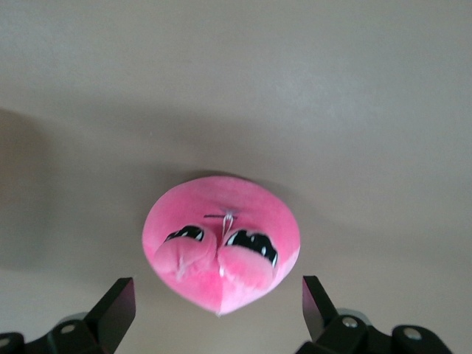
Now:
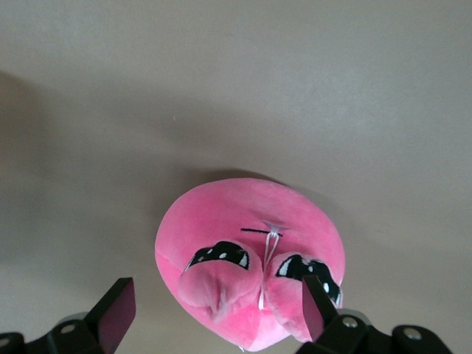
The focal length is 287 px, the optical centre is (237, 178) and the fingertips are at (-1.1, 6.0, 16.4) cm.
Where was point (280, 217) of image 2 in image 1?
[236, 204]
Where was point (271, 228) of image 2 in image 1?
[226, 213]
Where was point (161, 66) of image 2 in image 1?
[135, 92]
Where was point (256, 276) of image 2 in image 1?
[208, 246]
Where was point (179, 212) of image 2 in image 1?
[158, 209]
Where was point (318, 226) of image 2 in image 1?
[270, 208]
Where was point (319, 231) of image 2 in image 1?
[271, 212]
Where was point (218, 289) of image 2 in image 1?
[177, 256]
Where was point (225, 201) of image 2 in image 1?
[192, 196]
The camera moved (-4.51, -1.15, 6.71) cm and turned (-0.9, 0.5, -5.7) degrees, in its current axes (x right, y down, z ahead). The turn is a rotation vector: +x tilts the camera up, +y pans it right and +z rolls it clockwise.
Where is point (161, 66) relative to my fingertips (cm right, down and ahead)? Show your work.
In image 1: (135, 92)
Lens distortion: small
Without the rotation = (135, 92) rotated by (0.9, -0.5, 5.7) degrees = (141, 77)
Shift in x = 141 - 161 = -20 px
Pixels from centre = 141 - 237 = -96 px
Depth = (focal length * move right - pixels from centre * move ahead) / shift = (287 * (-4.51) - (-96) * 6.71) / (-20) = (-1294.37 - (-644.16)) / (-20) = -650.21 / (-20) = 32.5 cm
Right of the camera: about -8.8 cm
Down from the camera: about -12.9 cm
Offset = (right, down, depth) - fingertips = (-8.8, -12.9, 32.5) - (-1.1, 6.0, 16.4) = (-7.7, -18.9, 16.1) cm
If I closed now, would that point be between the fingertips? no
